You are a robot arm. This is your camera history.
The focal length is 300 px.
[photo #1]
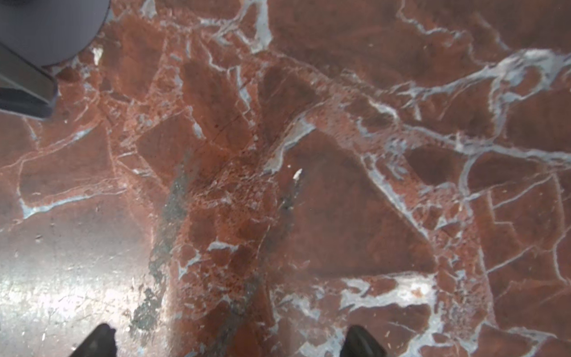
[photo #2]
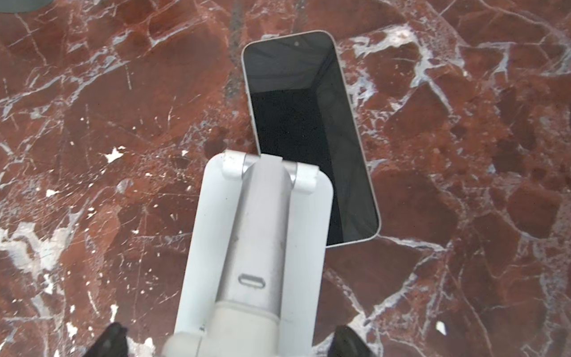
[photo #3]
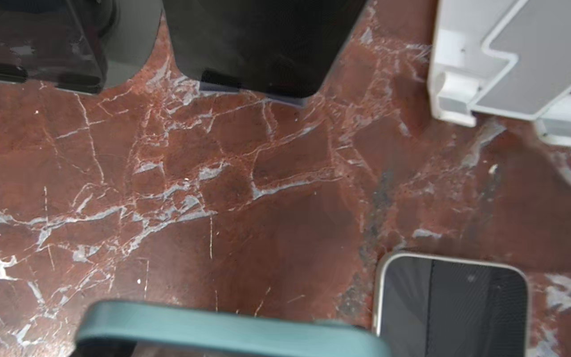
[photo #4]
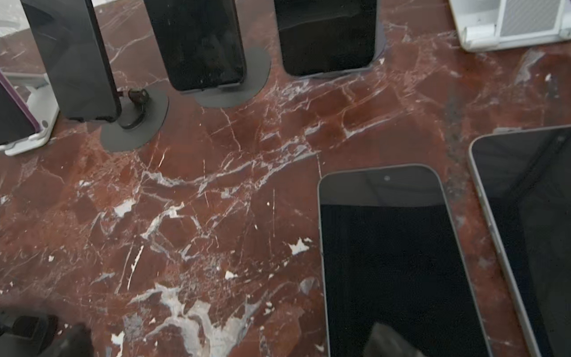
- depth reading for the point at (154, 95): 31 cm
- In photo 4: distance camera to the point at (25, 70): 42 cm
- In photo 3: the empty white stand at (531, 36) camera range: 14 cm
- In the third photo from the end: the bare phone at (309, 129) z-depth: 22 cm
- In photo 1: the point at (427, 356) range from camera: 19 cm
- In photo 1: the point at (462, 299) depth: 18 cm
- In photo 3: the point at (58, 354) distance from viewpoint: 15 cm
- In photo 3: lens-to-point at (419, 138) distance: 18 cm
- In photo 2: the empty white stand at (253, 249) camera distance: 11 cm
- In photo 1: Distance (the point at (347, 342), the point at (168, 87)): 11 cm
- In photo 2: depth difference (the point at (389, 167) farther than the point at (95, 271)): 5 cm
